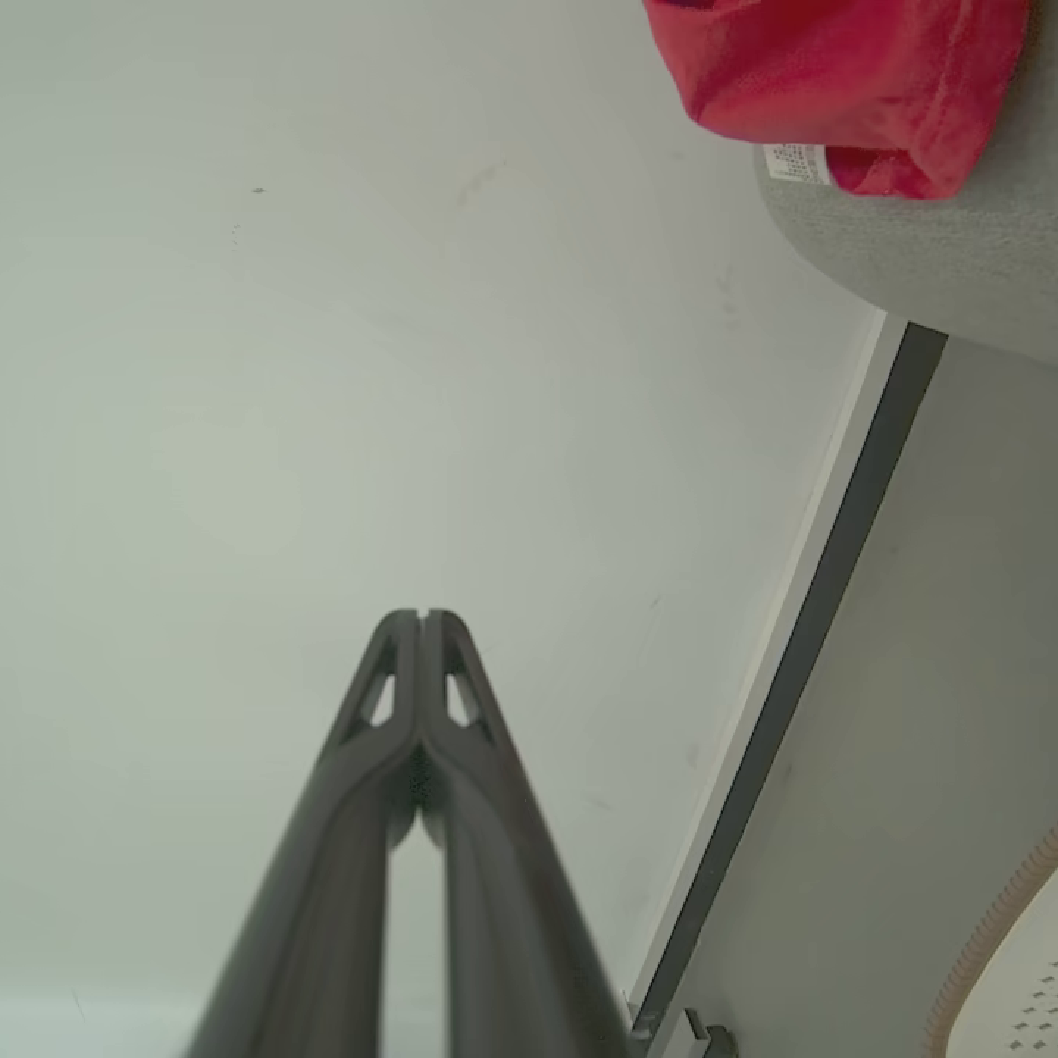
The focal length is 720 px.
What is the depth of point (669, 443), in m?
0.652
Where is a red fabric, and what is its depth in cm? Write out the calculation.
Pixel: (866, 78)
Edge pixels: (682, 99), (1001, 99)
Apparent size = 1001 - 682 = 319 px
Real size ≈ 8.7 cm
Distance = focal length × real size / apparent size = 720 × 8.7 / 319 = 19.6 cm
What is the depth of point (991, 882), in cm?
54.8
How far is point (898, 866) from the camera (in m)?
0.648
